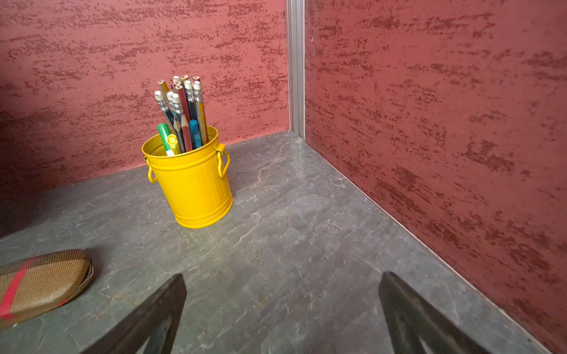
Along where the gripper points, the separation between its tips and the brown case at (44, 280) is 75 millimetres.
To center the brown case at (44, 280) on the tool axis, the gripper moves 249 millimetres to the left and 100 millimetres down.
